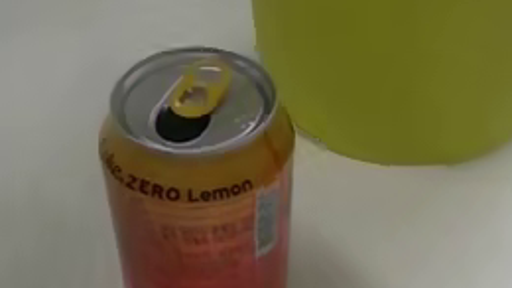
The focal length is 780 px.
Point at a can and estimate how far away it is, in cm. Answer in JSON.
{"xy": [197, 170], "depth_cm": 23.7}
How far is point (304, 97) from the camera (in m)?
0.41
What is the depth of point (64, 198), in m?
0.40
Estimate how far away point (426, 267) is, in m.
0.36
